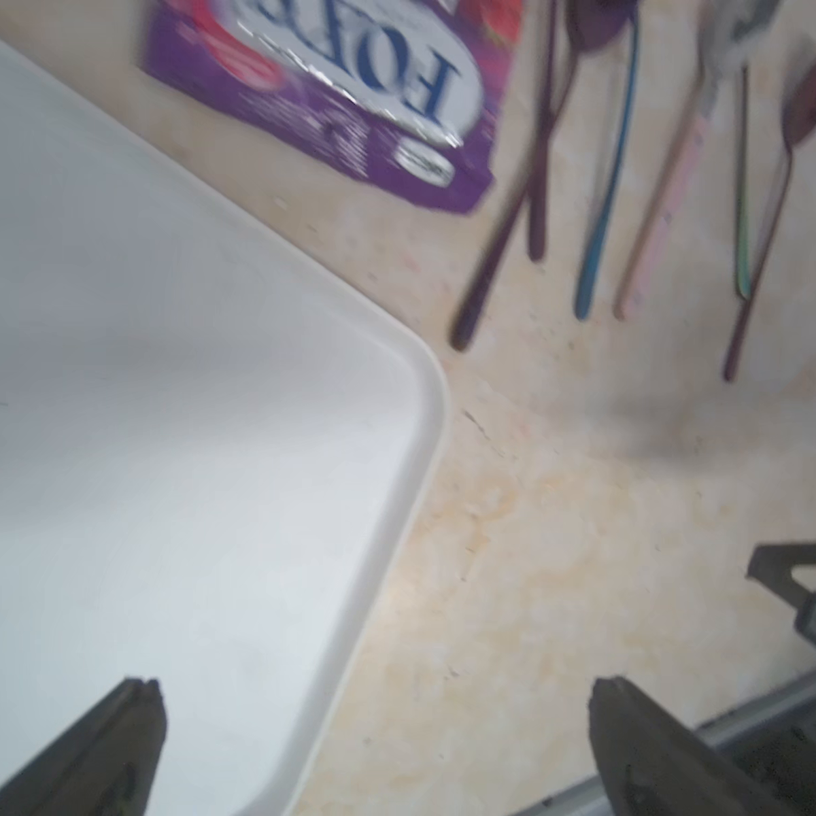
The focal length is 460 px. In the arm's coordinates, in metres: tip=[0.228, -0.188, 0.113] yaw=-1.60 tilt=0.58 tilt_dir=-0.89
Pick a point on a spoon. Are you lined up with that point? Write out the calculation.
Spoon: pixel (810, 103)
Going straight down, the gripper lands at: (248, 537)
Error right in the picture ≈ 0.360 m
Error up in the picture ≈ 0.222 m
Picture right, in the arm's axes = (cos(yaw), sin(yaw)) = (cos(-1.60), sin(-1.60)) = (-0.029, -1.000)
Picture up, in the arm's axes = (-sin(yaw), cos(yaw)) = (1.000, -0.029)
Move = error right × picture right + error up × picture up = 0.360 × (-0.029, -1.000) + 0.222 × (1.000, -0.029) = (0.212, -0.366) m
New position = tip + move = (0.228, -0.188) + (0.212, -0.366) = (0.440, -0.554) m
Length of the move = √(0.212² + (-0.366)²) = 0.423 m
Lined up (within 0.02 m)? 0.423 ≥ 0.02, so no
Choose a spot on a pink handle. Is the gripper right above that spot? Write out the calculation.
Pink handle: pixel (687, 151)
Going straight down, the gripper lands at: (248, 537)
Error right in the picture ≈ 0.252 m
Error up in the picture ≈ 0.177 m
Picture right, in the arm's axes = (cos(yaw), sin(yaw)) = (cos(-1.60), sin(-1.60)) = (-0.029, -1.000)
Picture up, in the arm's axes = (-sin(yaw), cos(yaw)) = (1.000, -0.029)
Move = error right × picture right + error up × picture up = 0.252 × (-0.029, -1.000) + 0.177 × (1.000, -0.029) = (0.170, -0.257) m
New position = tip + move = (0.228, -0.188) + (0.170, -0.257) = (0.398, -0.445) m
Length of the move = √(0.170² + (-0.257)²) = 0.308 m
Lined up (within 0.02 m)? 0.308 ≥ 0.02, so no
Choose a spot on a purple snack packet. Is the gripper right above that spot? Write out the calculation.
Purple snack packet: pixel (375, 83)
Going straight down, the gripper lands at: (248, 537)
Error right in the picture ≈ 0.040 m
Error up in the picture ≈ 0.152 m
Picture right, in the arm's axes = (cos(yaw), sin(yaw)) = (cos(-1.60), sin(-1.60)) = (-0.029, -1.000)
Picture up, in the arm's axes = (-sin(yaw), cos(yaw)) = (1.000, -0.029)
Move = error right × picture right + error up × picture up = 0.040 × (-0.029, -1.000) + 0.152 × (1.000, -0.029) = (0.151, -0.044) m
New position = tip + move = (0.228, -0.188) + (0.151, -0.044) = (0.379, -0.232) m
Length of the move = √(0.151² + (-0.044)²) = 0.157 m
Lined up (within 0.02 m)? 0.157 ≥ 0.02, so no
